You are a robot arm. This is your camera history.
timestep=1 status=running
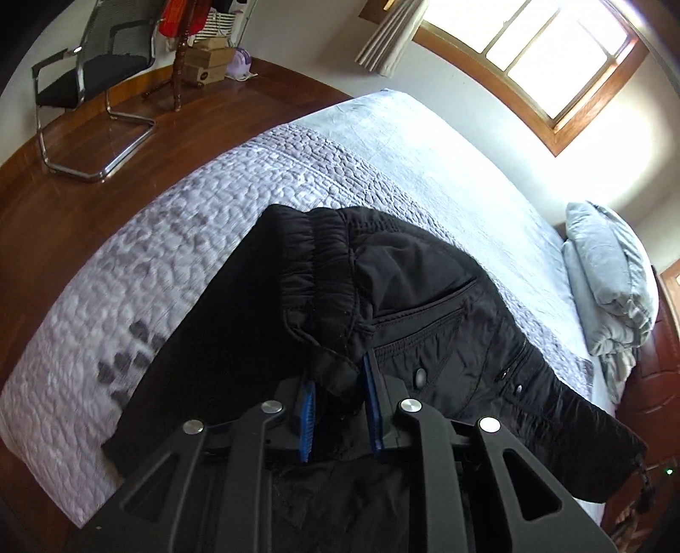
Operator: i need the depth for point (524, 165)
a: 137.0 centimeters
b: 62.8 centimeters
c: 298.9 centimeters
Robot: a
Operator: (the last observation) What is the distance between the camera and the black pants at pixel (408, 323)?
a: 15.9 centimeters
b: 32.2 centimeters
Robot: a
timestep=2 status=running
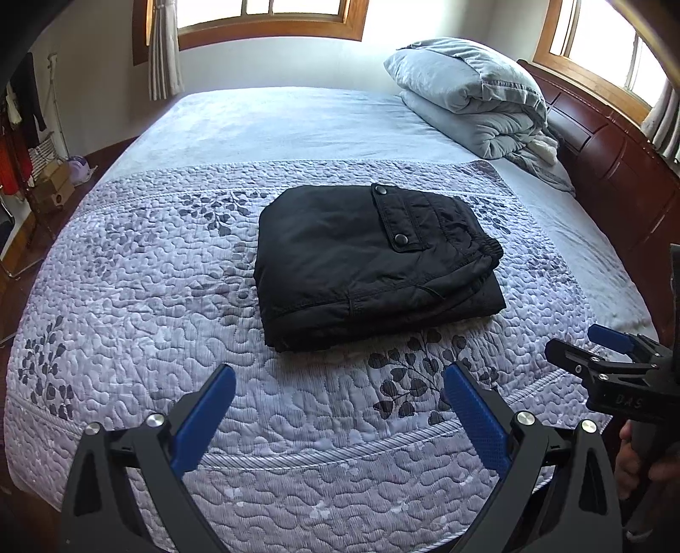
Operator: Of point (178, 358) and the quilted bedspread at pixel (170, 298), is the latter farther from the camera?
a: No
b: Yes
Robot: b
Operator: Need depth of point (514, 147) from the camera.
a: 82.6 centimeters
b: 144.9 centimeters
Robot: a
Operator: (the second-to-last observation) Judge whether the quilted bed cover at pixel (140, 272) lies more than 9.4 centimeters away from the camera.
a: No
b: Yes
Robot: b
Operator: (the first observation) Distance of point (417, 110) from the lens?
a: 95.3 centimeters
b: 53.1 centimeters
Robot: a
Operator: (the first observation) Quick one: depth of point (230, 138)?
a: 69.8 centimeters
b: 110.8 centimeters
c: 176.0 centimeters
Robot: b
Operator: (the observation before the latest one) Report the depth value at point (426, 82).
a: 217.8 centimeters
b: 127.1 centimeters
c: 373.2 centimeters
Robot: b
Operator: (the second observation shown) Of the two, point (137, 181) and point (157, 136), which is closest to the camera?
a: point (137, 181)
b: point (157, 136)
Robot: a
